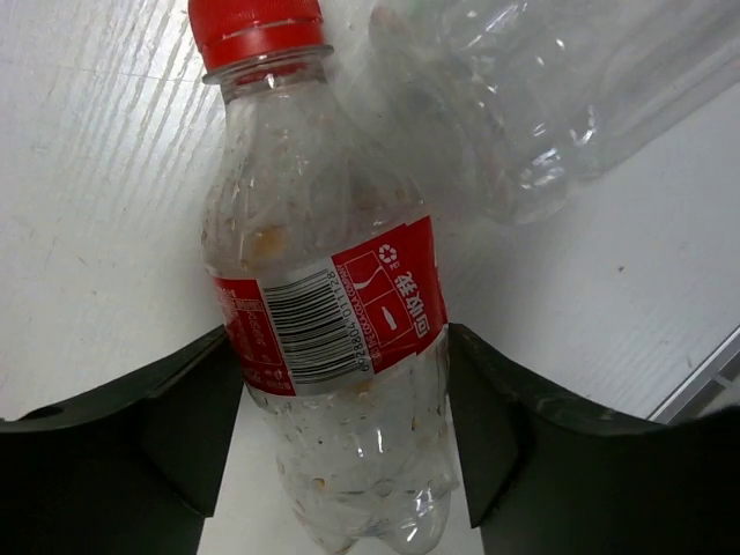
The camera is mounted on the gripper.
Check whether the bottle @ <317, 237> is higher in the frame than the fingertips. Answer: yes
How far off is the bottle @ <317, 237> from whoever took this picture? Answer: 10.4 centimetres
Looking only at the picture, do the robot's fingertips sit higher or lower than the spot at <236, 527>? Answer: higher
